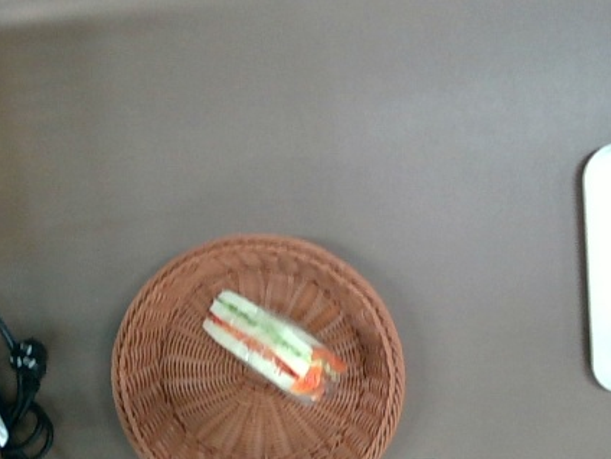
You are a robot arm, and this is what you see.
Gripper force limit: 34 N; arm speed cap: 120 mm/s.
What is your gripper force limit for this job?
The gripper force limit is 34 N.
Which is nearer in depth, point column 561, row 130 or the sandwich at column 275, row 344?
The sandwich at column 275, row 344
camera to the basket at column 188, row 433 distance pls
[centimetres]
59.5cm
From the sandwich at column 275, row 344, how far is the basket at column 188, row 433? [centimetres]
18.6cm
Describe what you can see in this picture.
A wrapped sandwich sits in a round woven basket on a grey-brown surface, with a black cable at the lower left and part of a white object at the right edge.
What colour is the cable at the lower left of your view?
The cable is black.
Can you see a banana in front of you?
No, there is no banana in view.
